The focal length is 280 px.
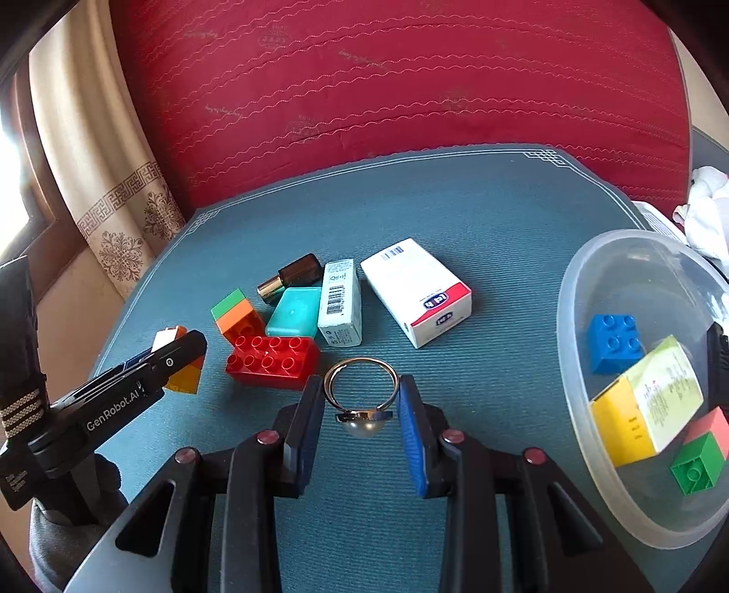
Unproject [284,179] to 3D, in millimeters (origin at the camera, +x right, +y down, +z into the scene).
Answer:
(-145, -254, 486)

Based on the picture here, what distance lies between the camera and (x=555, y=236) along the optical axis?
0.694 ft

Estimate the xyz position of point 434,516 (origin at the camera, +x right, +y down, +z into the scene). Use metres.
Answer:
(0.036, 0.098, 0.106)

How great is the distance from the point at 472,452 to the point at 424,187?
1.064 ft

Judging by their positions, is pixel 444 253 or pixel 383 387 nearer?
pixel 383 387

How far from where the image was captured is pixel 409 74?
1.265 ft

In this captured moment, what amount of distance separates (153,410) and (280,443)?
205mm

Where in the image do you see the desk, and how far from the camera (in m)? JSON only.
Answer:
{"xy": [455, 219], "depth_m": 0.261}

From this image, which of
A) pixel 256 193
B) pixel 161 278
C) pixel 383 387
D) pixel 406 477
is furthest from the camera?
pixel 256 193

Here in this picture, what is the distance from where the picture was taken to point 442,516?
0.105 meters

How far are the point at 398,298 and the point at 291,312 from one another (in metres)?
0.078

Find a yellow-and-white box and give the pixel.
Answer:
(646,408)

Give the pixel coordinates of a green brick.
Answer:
[696, 470]

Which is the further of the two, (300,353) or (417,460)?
(300,353)

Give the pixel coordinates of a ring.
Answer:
(360, 398)

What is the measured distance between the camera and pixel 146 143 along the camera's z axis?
42.5cm

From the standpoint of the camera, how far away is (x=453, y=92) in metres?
0.398

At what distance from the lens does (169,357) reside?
143mm

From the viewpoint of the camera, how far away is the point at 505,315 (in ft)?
0.566

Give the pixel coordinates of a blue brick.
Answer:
(614, 342)

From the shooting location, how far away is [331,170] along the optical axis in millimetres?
444

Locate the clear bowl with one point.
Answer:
(587, 255)

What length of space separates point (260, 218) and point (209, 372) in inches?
10.11
